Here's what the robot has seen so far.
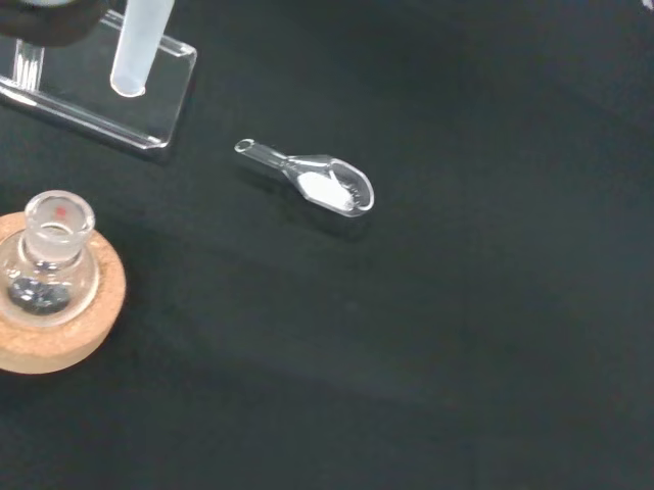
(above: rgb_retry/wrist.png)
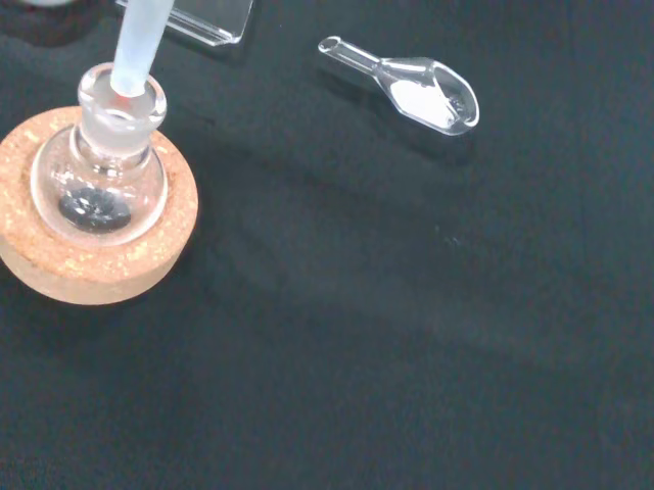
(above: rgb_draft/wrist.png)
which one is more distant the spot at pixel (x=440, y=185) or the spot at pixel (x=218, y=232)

spot at pixel (x=440, y=185)

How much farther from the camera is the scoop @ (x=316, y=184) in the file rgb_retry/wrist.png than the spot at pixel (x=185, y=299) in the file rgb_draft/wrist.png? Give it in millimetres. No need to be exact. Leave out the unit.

174

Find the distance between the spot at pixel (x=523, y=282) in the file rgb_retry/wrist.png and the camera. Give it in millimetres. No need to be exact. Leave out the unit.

522

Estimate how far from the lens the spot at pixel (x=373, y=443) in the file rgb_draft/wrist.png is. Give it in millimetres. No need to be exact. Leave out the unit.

289

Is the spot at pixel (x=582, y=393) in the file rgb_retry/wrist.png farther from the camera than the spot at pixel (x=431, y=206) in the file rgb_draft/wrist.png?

yes

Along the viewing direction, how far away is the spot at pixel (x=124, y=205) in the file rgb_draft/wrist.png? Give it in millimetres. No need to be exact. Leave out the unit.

240

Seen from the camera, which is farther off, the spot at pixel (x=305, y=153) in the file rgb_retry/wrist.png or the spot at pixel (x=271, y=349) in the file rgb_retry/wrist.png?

spot at pixel (x=305, y=153) in the file rgb_retry/wrist.png

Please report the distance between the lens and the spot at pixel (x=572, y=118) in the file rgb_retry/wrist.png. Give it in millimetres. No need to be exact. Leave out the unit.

678

